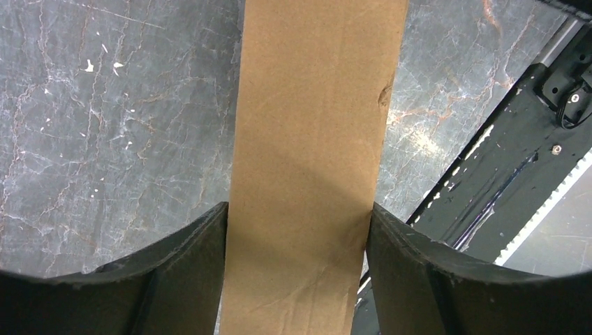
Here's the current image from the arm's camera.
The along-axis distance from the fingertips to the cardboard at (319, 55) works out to 24 millimetres.
